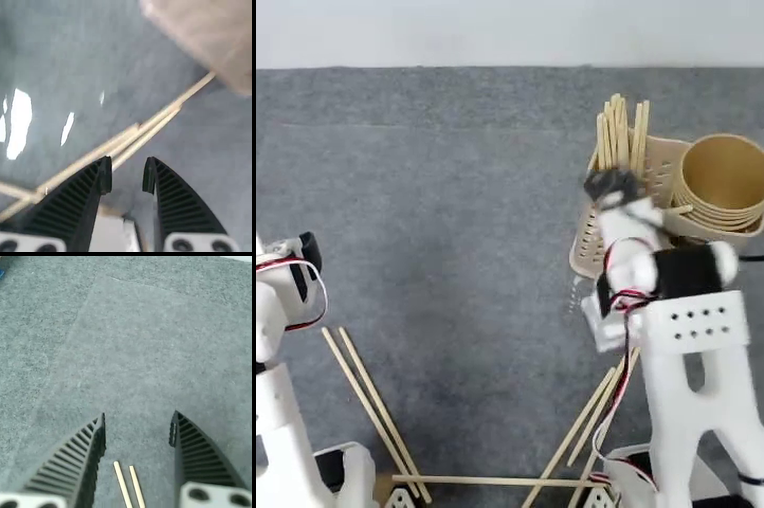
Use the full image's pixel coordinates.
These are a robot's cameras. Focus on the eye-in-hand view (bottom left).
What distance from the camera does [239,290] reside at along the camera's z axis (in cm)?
37.2

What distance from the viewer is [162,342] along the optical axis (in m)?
0.333

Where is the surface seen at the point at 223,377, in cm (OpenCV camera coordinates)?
(12.8, -0.7, 31.4)

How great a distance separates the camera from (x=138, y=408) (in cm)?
29.5

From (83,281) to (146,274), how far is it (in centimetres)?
10.1

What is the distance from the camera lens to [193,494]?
0.075 meters

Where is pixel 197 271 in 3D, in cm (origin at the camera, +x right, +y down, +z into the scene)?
(11.5, -17.8, 38.7)

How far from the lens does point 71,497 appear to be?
75 millimetres

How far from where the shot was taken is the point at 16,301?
1.173ft

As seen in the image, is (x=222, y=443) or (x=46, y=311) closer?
(x=222, y=443)

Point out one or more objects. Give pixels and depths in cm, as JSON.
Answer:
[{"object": "worktop", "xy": [167, 350], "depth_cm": 32.8}]

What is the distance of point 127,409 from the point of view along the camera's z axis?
0.294 m

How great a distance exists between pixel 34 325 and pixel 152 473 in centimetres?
25.5

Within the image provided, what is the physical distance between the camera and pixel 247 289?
374 mm

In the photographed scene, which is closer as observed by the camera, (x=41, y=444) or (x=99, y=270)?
(x=41, y=444)

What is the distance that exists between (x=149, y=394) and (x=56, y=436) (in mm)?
124

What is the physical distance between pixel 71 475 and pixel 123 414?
0.208 meters
